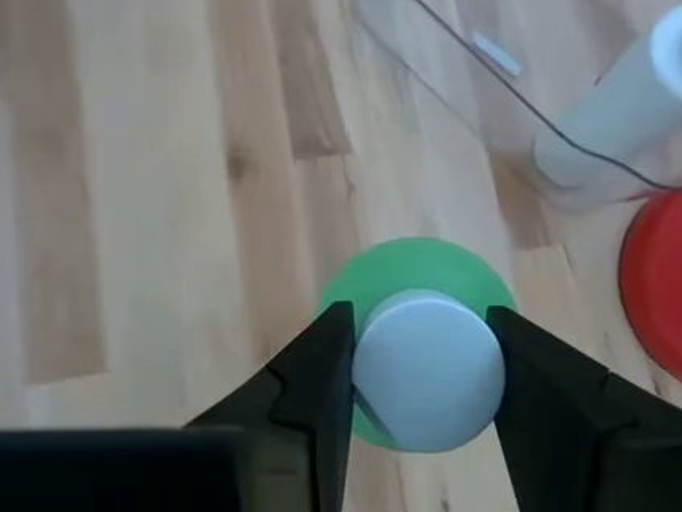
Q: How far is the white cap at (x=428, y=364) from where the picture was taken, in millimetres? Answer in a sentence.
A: The camera depth at the white cap at (x=428, y=364) is 89 mm.
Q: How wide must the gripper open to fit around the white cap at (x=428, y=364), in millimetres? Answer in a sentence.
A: In reality, the white cap at (x=428, y=364) is 27 mm wide.
